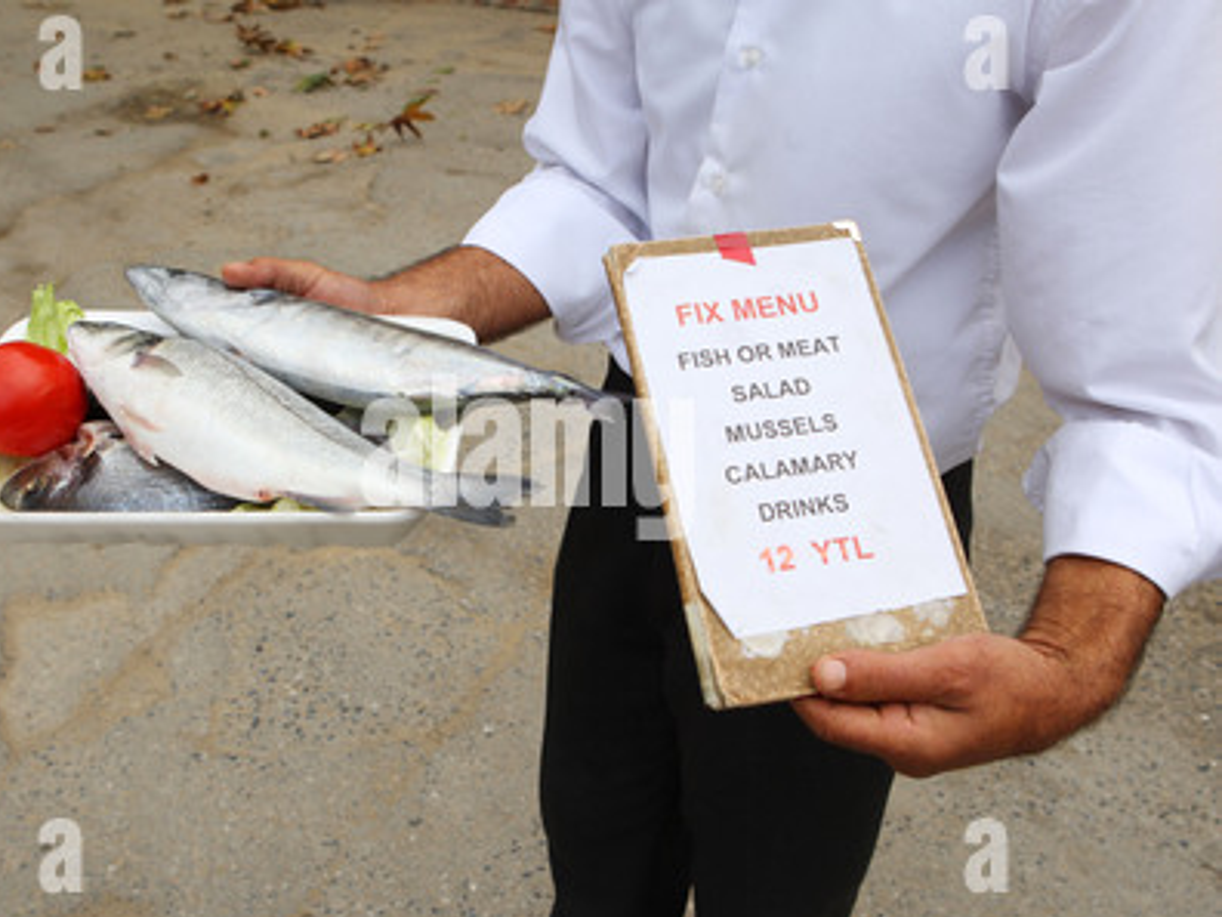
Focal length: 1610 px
range to the shirt sleeve cuff near (560, 251): 963 mm
camera depth of the white serving tray: 812 mm
nearer the camera, the silver fish near (344, 347) or the printed menu paper: The printed menu paper
